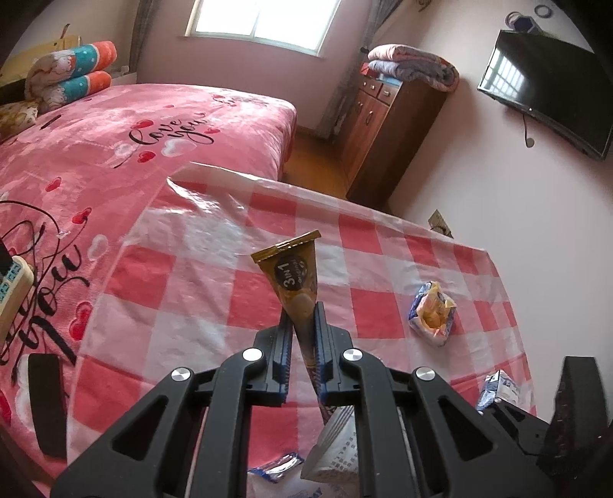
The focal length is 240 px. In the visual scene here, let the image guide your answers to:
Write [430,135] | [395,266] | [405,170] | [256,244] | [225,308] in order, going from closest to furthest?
1. [225,308]
2. [256,244]
3. [395,266]
4. [430,135]
5. [405,170]

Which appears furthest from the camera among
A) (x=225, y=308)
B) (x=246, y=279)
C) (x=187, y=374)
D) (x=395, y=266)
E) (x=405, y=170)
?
(x=405, y=170)

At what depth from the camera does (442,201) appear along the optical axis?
3.416ft

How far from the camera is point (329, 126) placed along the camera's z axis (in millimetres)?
2154

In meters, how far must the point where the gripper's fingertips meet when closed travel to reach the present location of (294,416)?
0.085

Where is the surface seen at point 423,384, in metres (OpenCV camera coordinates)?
(0.038, 0.042, 0.057)

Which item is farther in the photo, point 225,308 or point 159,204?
point 159,204

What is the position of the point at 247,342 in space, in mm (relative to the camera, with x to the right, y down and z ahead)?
(-42, 70, 166)

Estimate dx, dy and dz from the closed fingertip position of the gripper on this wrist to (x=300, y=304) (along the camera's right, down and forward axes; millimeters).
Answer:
(-1, -10, -27)

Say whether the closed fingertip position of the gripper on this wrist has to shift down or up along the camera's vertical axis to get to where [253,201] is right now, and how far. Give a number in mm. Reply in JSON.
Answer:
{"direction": "up", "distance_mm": 93}

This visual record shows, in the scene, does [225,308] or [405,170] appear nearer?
[225,308]

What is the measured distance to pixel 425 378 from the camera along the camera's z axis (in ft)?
0.196

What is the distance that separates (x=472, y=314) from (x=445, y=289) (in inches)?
2.48

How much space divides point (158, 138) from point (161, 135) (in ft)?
0.050

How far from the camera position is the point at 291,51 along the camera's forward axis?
5.403 feet

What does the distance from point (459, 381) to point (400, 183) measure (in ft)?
4.914

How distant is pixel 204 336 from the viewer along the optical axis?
6.20 inches

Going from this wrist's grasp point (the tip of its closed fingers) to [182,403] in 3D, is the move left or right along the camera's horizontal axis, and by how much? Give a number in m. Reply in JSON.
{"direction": "left", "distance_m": 0.034}

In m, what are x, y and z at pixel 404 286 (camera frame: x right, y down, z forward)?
(0.121, 0.043, 0.261)

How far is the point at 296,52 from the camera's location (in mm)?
1653

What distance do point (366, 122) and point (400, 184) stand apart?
0.495 m

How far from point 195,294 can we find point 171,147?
505 mm

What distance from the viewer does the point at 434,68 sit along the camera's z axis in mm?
859

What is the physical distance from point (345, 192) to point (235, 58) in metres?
1.752

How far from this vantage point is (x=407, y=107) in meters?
1.095

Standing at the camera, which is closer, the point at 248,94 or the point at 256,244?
the point at 256,244

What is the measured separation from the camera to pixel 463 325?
25.0 centimetres
